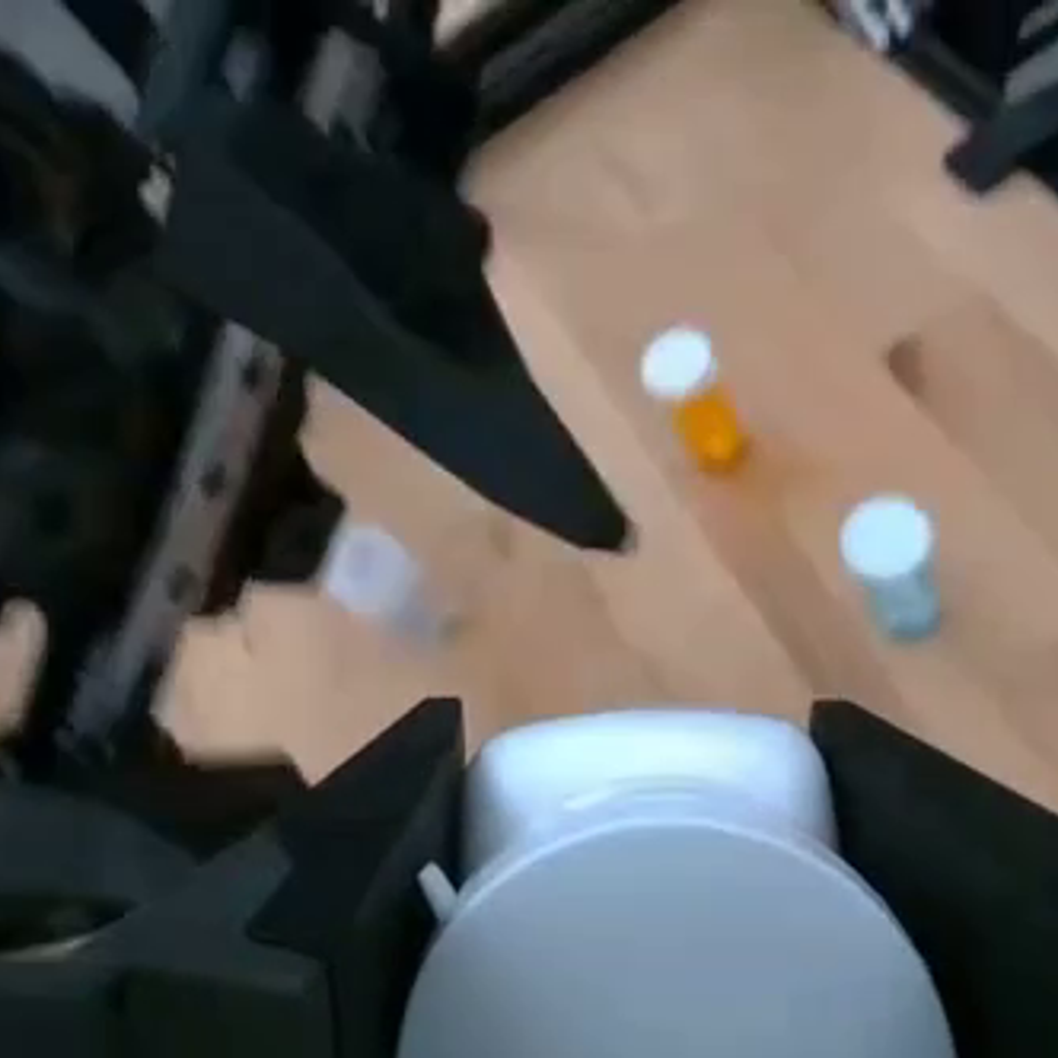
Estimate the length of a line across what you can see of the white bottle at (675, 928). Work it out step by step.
Actual span ≈ 3.1 cm
Edge pixels: (434, 928), (900, 928)
Span in pixels = 900 - 434 = 466 px
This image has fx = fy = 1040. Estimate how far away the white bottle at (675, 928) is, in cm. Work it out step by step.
Depth = focal length * actual span / span in pixels = 1040 * 3.1 / 466 = 6.9 cm
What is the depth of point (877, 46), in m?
0.468
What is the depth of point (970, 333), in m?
0.393
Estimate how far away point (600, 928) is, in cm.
7.0
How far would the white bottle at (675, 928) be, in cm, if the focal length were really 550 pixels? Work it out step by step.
Depth = focal length * actual span / span in pixels = 550 * 3.1 / 466 = 3.7 cm
